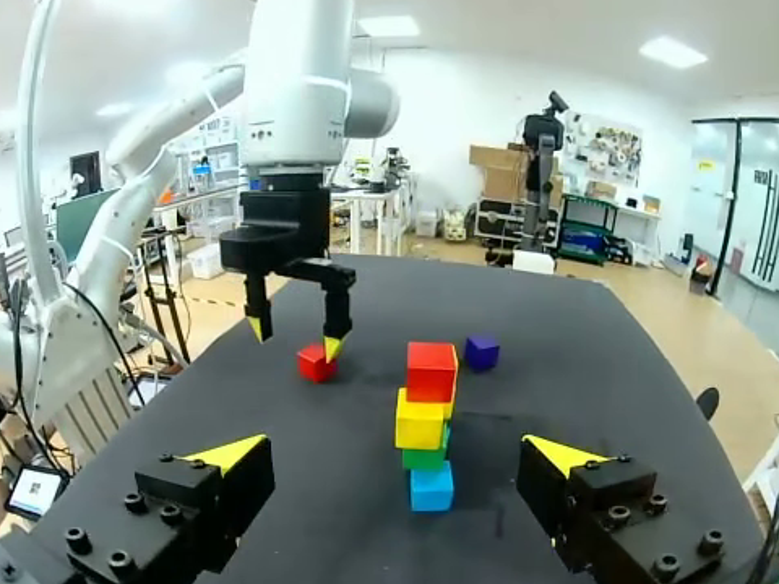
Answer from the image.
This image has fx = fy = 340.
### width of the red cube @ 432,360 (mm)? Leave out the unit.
30

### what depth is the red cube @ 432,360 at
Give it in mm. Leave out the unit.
216

